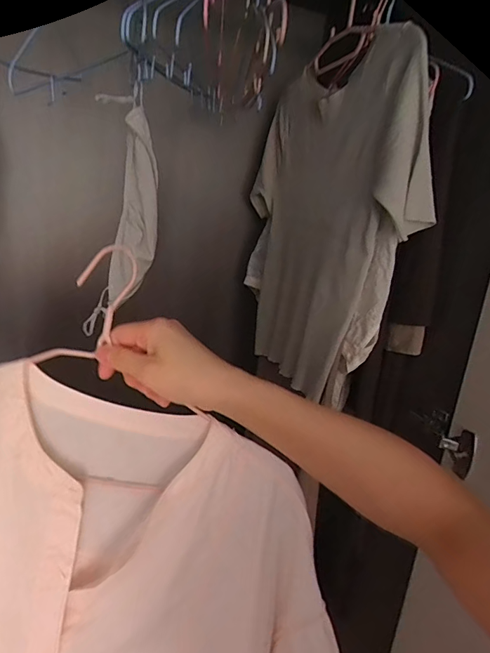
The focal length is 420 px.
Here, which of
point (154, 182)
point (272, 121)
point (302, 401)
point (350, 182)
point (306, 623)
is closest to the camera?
point (302, 401)

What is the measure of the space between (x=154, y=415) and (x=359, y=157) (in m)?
0.48

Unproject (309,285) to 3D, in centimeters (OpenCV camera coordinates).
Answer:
(11.0, -7.0, 71.5)

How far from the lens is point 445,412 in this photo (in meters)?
0.57

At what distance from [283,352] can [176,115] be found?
53.9 centimetres

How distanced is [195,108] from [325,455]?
75.3 cm

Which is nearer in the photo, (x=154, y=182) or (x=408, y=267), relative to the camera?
(x=154, y=182)

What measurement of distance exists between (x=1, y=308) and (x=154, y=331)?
717mm

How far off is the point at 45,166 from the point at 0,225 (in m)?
0.15

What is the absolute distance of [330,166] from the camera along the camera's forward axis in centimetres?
69.7

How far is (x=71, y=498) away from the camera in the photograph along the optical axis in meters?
0.38

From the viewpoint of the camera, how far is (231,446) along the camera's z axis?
0.39 meters

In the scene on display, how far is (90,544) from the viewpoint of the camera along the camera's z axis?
0.38 metres

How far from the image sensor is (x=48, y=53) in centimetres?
80.1

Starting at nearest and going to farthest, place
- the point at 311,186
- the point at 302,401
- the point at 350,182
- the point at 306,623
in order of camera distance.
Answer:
1. the point at 302,401
2. the point at 306,623
3. the point at 350,182
4. the point at 311,186

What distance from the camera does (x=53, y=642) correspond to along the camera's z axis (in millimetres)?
367

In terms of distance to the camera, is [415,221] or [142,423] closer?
[142,423]

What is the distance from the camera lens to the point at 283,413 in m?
0.36

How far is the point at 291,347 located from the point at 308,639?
0.45 meters

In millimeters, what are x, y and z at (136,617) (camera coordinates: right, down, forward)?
(-98, 262, 381)

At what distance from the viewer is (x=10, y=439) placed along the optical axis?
370 millimetres

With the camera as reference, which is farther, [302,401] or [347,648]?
[347,648]

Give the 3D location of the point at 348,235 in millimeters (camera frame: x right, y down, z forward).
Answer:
(154, -135, 627)
